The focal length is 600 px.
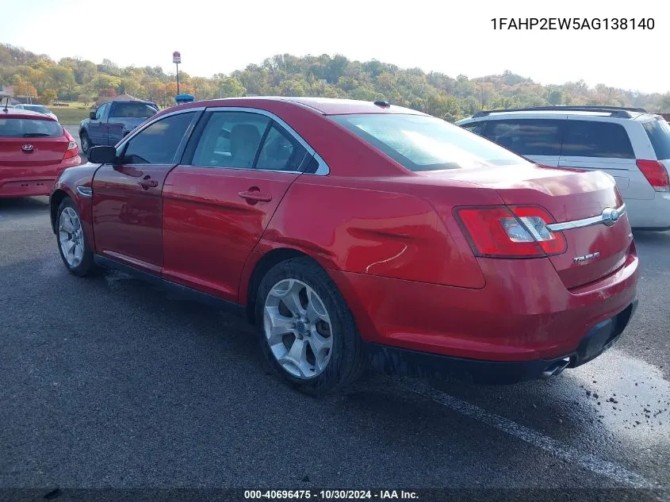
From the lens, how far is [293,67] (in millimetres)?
34469

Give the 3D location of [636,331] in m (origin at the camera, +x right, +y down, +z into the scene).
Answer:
(2.23, 0.60, 4.42)

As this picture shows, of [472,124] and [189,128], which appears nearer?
[189,128]

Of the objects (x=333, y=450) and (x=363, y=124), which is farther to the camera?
(x=363, y=124)

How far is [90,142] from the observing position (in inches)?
740

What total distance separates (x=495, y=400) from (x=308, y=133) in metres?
1.81

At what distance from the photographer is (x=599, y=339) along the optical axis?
2.83 meters

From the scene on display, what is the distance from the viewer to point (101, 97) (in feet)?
249

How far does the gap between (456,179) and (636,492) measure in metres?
1.53

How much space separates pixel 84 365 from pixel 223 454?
1364 mm

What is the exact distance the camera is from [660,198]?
23.1ft

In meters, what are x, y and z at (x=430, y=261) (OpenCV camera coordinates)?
(0.43, 0.05, 2.65)

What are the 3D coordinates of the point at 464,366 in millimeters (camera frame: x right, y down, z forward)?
(575, 515, 2662)

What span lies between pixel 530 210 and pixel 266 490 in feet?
5.33

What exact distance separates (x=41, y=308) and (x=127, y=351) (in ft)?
4.00

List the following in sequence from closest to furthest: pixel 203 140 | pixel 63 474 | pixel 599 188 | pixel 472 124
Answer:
pixel 63 474 → pixel 599 188 → pixel 203 140 → pixel 472 124

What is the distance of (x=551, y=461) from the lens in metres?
2.69

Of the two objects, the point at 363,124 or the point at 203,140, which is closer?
the point at 363,124

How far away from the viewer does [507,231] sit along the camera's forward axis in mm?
2549

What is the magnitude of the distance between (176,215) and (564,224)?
2.47m

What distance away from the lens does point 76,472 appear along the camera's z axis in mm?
2527

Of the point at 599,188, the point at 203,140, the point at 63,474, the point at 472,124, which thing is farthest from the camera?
the point at 472,124

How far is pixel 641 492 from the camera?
97.0 inches
